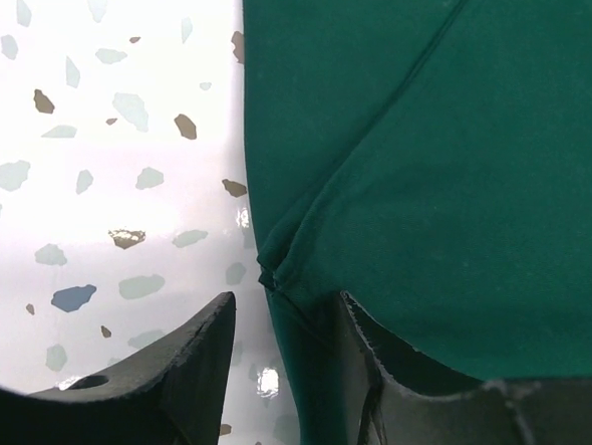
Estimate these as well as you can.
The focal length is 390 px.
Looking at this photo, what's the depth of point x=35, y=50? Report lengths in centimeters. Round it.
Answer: 19cm.
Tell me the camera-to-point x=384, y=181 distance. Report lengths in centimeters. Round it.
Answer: 19cm.
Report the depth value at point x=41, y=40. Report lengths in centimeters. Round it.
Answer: 19cm.
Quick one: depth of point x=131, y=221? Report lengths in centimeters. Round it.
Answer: 19cm.
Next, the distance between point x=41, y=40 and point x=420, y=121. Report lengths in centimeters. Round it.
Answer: 19cm.
